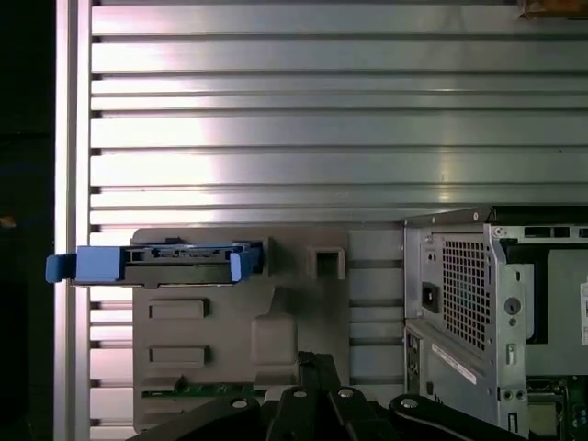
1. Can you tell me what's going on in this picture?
A robot gripper is above a slotted metal work surface that holds a grey plastic fixture, a part with blue ends and an open metal computer case.
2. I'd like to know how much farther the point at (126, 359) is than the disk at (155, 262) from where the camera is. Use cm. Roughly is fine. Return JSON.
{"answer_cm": 15}
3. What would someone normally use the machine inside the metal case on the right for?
It is a computer, normally used for running programs and storing data.
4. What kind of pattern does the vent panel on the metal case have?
It has a regular grid of small holes.
